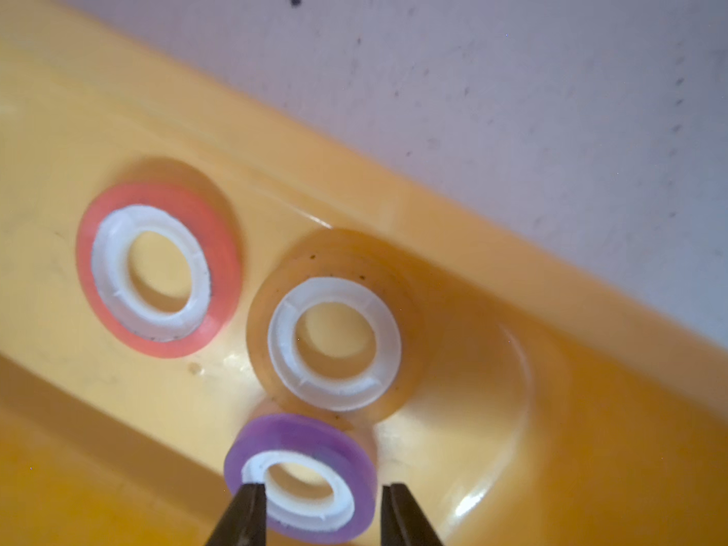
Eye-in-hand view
jaws-to-purple tape roll at x=283, y=438 translation	left 2 centimetres; up 1 centimetre; forward 2 centimetres
